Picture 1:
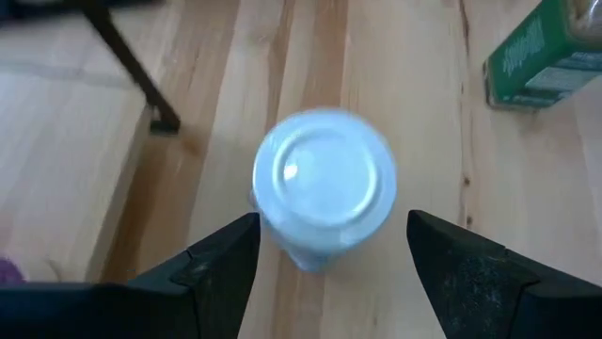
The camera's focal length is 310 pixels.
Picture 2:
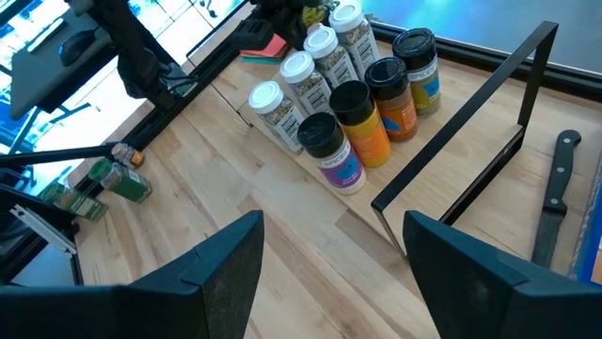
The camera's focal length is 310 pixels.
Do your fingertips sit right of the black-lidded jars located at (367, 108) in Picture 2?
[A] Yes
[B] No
B

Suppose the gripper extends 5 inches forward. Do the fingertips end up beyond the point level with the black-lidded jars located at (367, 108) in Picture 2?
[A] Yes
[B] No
B

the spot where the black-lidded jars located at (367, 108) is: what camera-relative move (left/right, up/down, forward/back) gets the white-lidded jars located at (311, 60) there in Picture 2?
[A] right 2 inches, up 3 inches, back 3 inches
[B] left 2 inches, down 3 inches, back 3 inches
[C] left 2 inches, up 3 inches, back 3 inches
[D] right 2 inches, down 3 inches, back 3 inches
D

